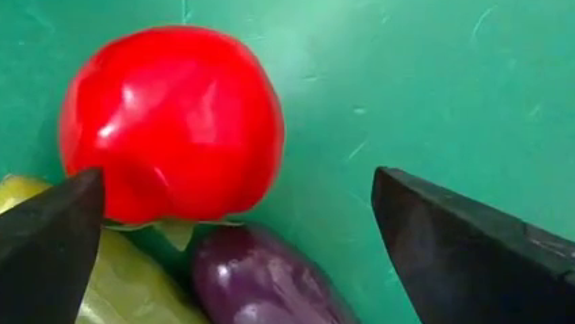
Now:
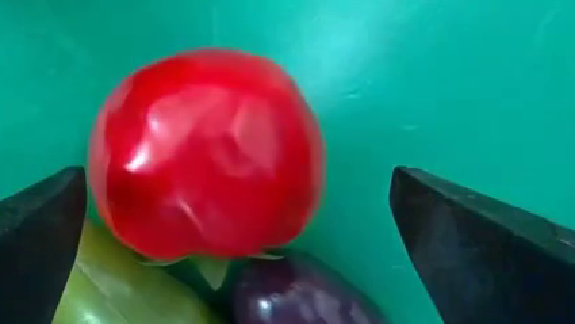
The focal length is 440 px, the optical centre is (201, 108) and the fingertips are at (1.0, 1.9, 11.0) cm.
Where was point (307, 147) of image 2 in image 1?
[270, 120]
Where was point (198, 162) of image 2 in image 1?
[168, 132]
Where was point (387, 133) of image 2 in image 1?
[340, 116]
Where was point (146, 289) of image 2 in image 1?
[111, 255]
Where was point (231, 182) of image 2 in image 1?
[198, 153]
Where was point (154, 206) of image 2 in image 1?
[126, 172]
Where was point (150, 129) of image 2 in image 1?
[123, 100]
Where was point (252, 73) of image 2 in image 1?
[221, 51]
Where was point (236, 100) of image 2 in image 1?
[207, 73]
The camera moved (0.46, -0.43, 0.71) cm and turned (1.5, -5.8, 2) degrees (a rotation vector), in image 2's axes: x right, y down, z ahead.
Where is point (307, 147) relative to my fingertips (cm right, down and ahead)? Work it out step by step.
In image 1: (270, 120)
Lens distortion: small
Corrected for the turn = (270, 120) rotated by (-1.5, 5.8, -2) degrees = (317, 129)
Disparity in y = 129 - 147 = -18 px
Pixels from centre = 129 - 108 = 21 px
Depth = (focal length * move down - pixels from centre * move ahead) / disparity = (440 * (-0.43) - 21 * 0.71) / (-18) = (-189.2 - 14.91) / (-18) = -204.11 / (-18) = 11.3 cm
Right of the camera = (x - centre x) * depth / focal length = (307 - 201) * 11.3 / 440 = 2.7 cm
Down from the camera = (y - centre y) * depth / focal length = (147 - 108) * 11.3 / 440 = 1.0 cm
Offset = (right, down, depth) - fingertips = (2.7, 1.0, 11.3) - (1.0, 1.9, 11.0) = (1.7, -0.9, 0.3) cm
Between the fingers? maybe
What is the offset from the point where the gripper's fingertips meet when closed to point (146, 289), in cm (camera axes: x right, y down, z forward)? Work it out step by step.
In image 1: (111, 255)
Lens distortion: small
Corrected for the turn = (111, 255) rotated by (-1.5, 5.8, -2) degrees = (161, 268)
Disparity in y = 268 - 289 = -21 px
Pixels from centre = 268 - 108 = 160 px
Depth = (focal length * move down - pixels from centre * move ahead) / disparity = (440 * (-0.43) - 160 * 0.71) / (-21) = (-189.2 - 113.6) / (-21) = -302.8 / (-21) = 14.4 cm
Right of the camera = (x - centre x) * depth / focal length = (146 - 201) * 14.4 / 440 = -1.8 cm
Down from the camera = (y - centre y) * depth / focal length = (289 - 108) * 14.4 / 440 = 5.9 cm
Offset = (right, down, depth) - fingertips = (-1.8, 5.9, 14.4) - (1.0, 1.9, 11.0) = (-2.8, 4.0, 3.4) cm
Between the fingers? no
